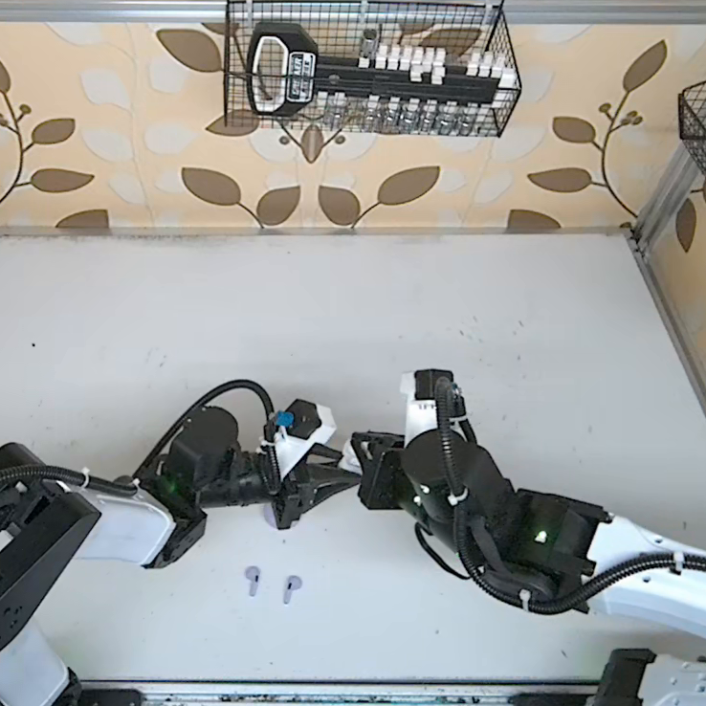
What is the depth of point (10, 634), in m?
0.482
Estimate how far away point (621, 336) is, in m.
1.094
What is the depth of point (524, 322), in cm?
110.6
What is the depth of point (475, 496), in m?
0.558
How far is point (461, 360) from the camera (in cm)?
106.7
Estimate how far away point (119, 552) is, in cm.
61.0
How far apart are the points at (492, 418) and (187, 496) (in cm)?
49.1
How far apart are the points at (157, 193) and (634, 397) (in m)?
0.809
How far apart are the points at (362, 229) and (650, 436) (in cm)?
56.0
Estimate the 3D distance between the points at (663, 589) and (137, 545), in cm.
42.0
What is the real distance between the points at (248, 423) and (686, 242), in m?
0.868
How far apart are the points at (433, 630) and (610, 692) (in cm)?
20.2
